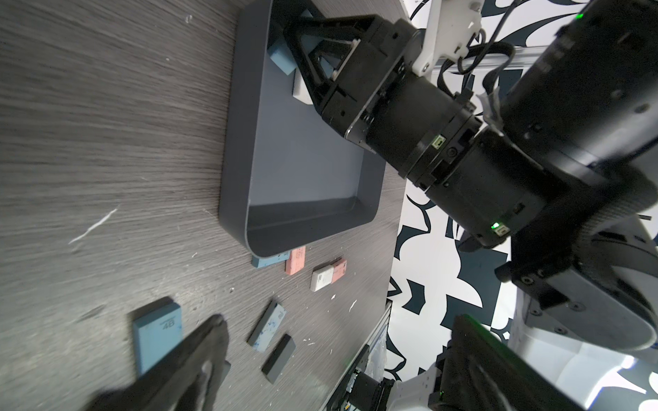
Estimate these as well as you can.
Operator: Please determine whether the spot at pixel (514,277) is closer to the camera than the spot at pixel (378,269). (Y/N)
Robot: Y
Operator: Need depth of the spot at pixel (570,10) from the camera. Report lengths in cm.
Robot: 48.9 centimeters
Operator: I want to know how far the spot at pixel (224,312) is from the camera. Report lengths in cm.
Robot: 21.5 centimeters
